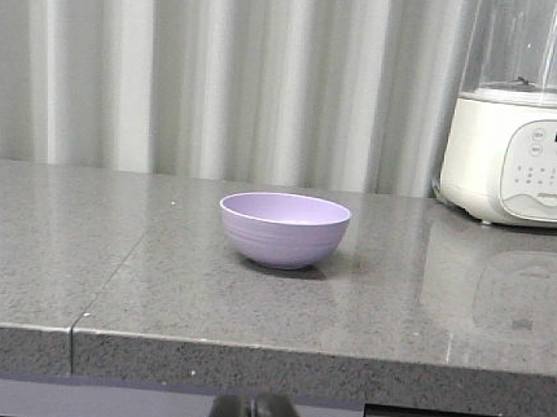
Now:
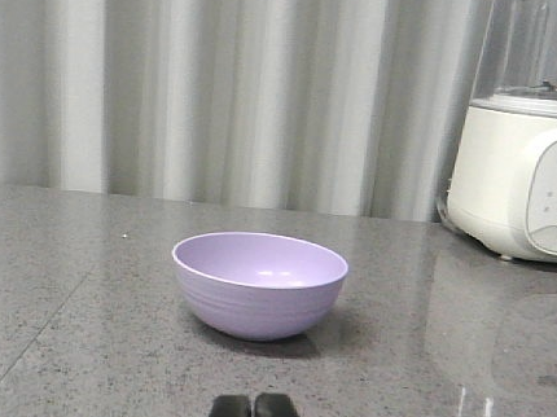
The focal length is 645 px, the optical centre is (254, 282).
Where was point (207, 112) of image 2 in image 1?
[238, 105]
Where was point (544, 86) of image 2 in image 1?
[519, 80]
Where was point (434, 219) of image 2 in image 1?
[430, 195]
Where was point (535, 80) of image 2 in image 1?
[512, 76]
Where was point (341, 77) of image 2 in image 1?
[351, 74]
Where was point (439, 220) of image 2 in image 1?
[434, 196]
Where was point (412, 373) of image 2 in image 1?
[397, 290]
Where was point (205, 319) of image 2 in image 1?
[244, 251]
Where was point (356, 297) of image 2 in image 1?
[359, 245]
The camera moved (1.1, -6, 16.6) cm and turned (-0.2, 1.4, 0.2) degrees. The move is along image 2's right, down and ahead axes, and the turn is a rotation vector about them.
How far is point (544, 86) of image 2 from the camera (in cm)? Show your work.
In image 1: (519, 80)
Lens distortion: small
With the camera's turn undone = (519, 80) rotated by (0.2, -1.4, -0.2) degrees = (500, 79)
Disparity in x = 500 − 544 = -44 px
Pixels from centre = 500 − 254 = 246 px
Depth = (focal length × move right − pixels from centre × move ahead) / disparity = (645 × 1.1 − 246 × 16.6) / (-44) = (709.5 − 4083.6) / (-44) = -3374.1 / (-44) = 76.7 cm
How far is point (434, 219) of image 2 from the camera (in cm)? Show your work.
In image 1: (430, 195)
Lens distortion: small
With the camera's turn undone = (430, 195) rotated by (0.2, -1.4, -0.2) degrees = (413, 193)
Disparity in y = 193 − 219 = -26 px
Pixels from centre = 193 − 282 = -89 px
Depth = (focal length × move down − pixels from centre × move ahead) / disparity = (645 × (-6) − (-89) × 16.6) / (-26) = (-3870 − (-1477.4)) / (-26) = -2392.6 / (-26) = 92.0 cm
